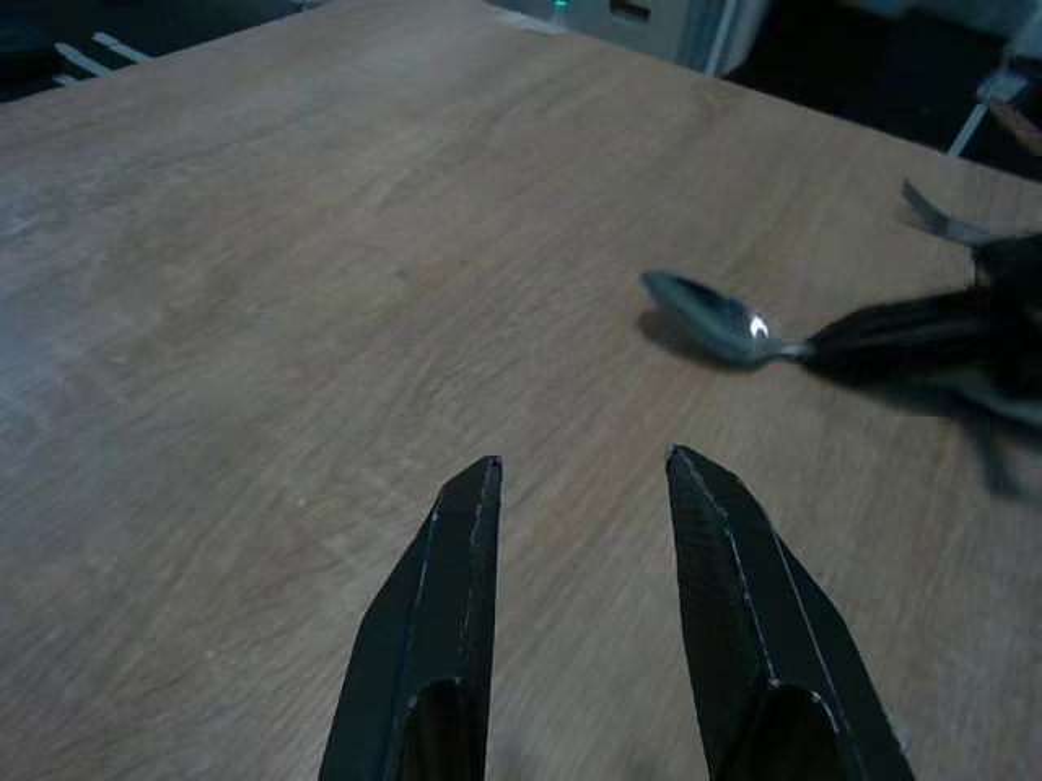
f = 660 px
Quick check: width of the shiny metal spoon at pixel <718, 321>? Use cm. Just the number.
2.7
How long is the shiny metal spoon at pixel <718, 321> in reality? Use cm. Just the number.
7.0
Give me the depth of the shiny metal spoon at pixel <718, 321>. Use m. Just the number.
0.295
